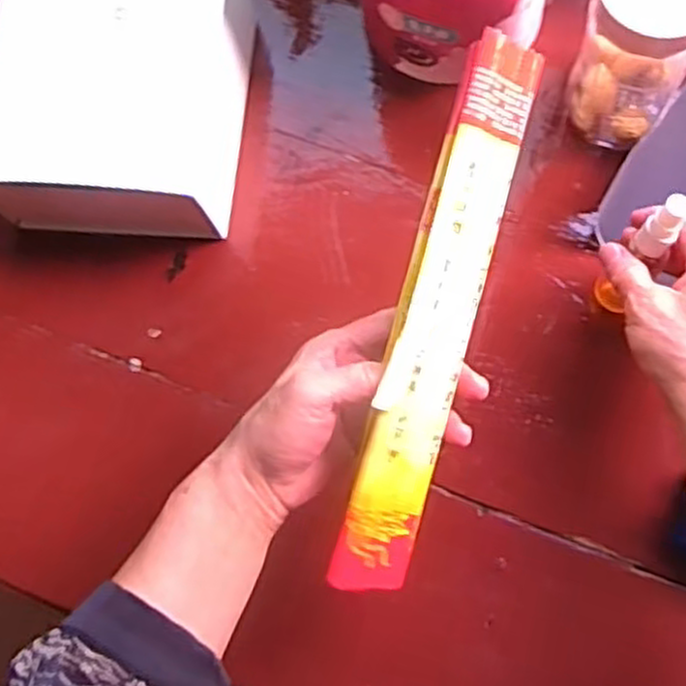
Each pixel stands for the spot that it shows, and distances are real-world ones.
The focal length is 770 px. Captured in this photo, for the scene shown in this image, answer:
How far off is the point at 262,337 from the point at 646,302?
0.252 meters

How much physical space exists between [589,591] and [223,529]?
23.2cm

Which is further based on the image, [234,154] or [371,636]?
[234,154]

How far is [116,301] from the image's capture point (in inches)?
21.77

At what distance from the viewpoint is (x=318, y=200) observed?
55.2cm

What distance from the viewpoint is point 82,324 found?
552 mm

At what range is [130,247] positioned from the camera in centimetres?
55.8

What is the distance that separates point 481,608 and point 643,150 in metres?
0.318

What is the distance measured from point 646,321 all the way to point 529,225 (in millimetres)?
147

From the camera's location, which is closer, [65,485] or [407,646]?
[407,646]

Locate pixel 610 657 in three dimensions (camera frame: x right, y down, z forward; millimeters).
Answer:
(161, 190, 456)

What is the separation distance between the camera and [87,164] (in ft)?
1.710

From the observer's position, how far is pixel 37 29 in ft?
1.702

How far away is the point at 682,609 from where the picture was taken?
0.448 metres

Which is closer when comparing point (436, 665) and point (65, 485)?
point (436, 665)

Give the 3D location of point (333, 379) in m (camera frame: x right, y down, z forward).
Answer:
(-0.004, 0.018, 0.382)

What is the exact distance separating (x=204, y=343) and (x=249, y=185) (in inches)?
4.74

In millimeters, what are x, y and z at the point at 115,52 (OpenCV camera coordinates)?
(-146, -190, 519)

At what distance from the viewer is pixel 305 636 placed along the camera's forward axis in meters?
0.464

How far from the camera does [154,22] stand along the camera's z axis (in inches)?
20.44

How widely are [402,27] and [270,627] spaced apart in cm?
38.9
